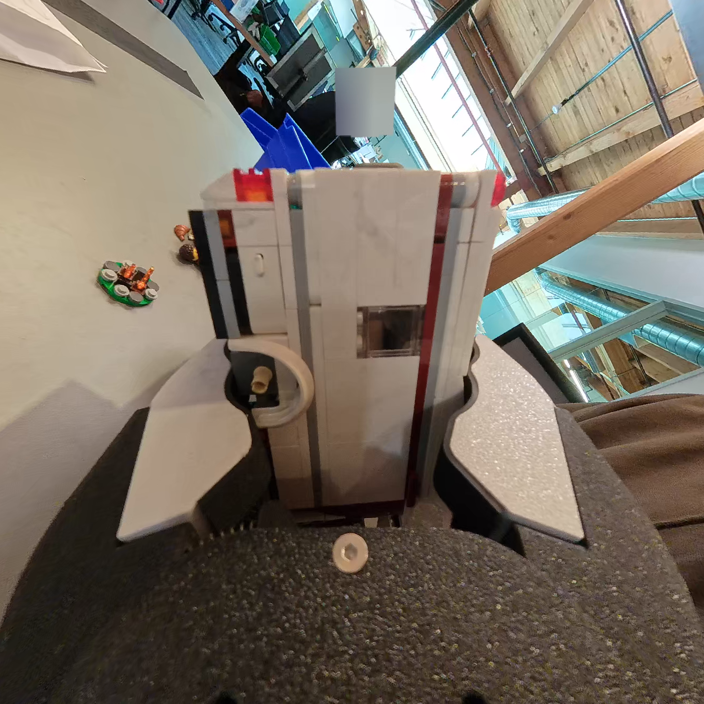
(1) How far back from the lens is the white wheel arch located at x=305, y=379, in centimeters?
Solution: ~8.7 cm
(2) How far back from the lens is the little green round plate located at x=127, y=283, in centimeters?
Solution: ~19.0 cm
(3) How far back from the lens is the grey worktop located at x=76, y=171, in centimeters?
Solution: ~20.7 cm
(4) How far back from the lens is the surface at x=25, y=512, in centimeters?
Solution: ~11.3 cm
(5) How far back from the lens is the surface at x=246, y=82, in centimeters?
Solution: ~221.7 cm
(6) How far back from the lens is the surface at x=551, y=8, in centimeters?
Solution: ~330.0 cm
